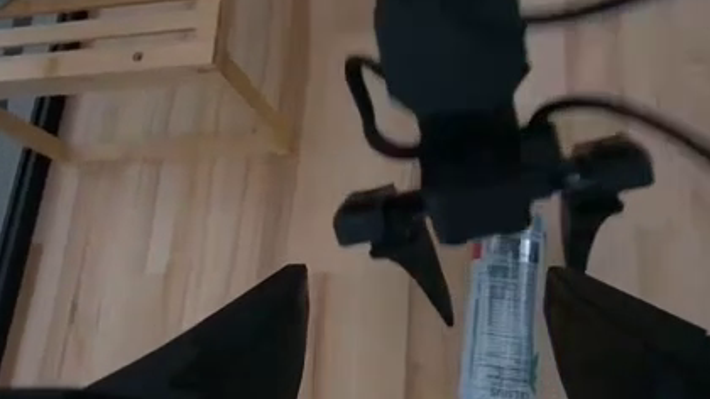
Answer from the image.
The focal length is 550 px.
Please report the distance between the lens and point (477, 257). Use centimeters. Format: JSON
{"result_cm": 40.9}
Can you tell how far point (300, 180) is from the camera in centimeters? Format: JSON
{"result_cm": 51.6}
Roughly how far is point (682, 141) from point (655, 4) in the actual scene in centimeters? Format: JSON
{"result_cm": 13.8}
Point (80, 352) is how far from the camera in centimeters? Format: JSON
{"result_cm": 51.4}
